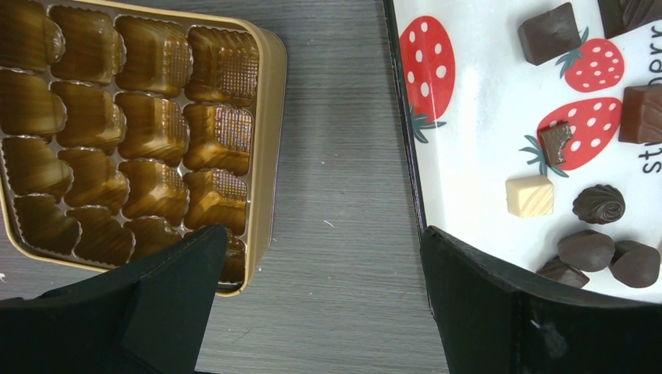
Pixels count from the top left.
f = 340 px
**Question:** What's the range from the camera to the tray at x=485, y=116 in centimeters? Return JSON.
**Answer:** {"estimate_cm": 23.3}

**Question:** Range to the cream square at x=529, y=195 in centimeters? Return JSON.
**Answer:** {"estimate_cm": 23.2}

**Question:** how far away is the spot at pixel x=124, y=268 from the camera in this shot
Give it in centimeters. Return JSON.
**Answer:** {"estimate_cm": 9.5}

**Question:** Q: distance between the tray at x=485, y=116 and the spot at pixel x=124, y=268 in centimeters? Return JSON.
**Answer:** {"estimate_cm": 22.9}

**Question:** What's the depth of the spot at pixel x=496, y=153 in this frame in centimeters? Return JSON.
**Answer:** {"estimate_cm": 24.0}

**Question:** How far are the cream square at x=529, y=195 and the spot at pixel x=70, y=87 from each other in centimeters? Return JSON.
**Answer:** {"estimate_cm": 31.3}

**Question:** How far is the spot at pixel x=628, y=54 located from the spot at pixel x=77, y=110 in centimeters? Return JSON.
**Answer:** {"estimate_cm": 35.8}

